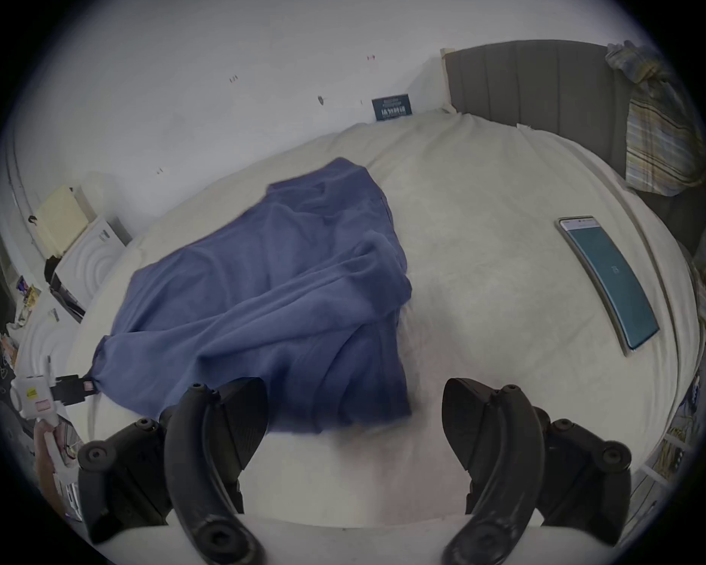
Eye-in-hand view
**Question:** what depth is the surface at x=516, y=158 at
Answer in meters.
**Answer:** 0.255 m

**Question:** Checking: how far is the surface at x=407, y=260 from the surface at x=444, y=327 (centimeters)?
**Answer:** 7.2 cm

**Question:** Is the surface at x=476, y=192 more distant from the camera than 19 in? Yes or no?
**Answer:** No

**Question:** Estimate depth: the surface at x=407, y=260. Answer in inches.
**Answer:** 7.4 in

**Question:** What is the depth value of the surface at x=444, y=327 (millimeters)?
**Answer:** 141 mm

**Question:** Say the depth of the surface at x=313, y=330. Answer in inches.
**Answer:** 7.1 in

